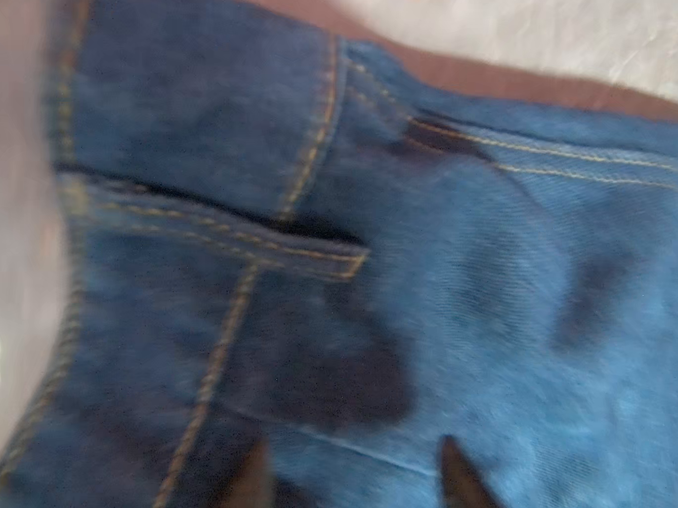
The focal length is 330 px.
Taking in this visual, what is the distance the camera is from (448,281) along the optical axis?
0.367 feet

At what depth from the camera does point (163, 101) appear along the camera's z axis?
0.096m

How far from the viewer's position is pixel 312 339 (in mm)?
113

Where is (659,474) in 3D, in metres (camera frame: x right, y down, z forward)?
(0.135, 0.087, 0.131)

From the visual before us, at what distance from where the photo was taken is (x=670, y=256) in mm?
124

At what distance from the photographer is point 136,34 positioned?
96 mm

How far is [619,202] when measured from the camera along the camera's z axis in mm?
123

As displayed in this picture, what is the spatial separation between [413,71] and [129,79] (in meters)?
0.085

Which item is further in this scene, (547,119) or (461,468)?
(547,119)

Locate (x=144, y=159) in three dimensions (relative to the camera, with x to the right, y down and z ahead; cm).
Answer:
(-5.6, -2.5, 10.0)

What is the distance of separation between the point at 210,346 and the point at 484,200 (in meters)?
0.101

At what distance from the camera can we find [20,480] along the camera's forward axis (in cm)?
10.4

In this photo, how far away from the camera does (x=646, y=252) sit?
0.398 ft

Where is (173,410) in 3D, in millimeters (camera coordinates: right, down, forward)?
(-53, 47, 108)

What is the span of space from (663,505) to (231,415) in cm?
18.4

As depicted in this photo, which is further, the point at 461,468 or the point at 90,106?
the point at 90,106

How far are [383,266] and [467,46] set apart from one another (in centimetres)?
7.7

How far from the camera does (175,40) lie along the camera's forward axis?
0.315 feet

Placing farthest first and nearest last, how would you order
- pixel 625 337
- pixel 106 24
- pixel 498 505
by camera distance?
pixel 625 337 > pixel 106 24 > pixel 498 505

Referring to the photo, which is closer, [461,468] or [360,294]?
[461,468]

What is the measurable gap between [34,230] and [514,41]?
16.6cm

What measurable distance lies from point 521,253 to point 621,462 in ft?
0.309

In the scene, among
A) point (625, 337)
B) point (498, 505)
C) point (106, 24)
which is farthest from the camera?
point (625, 337)
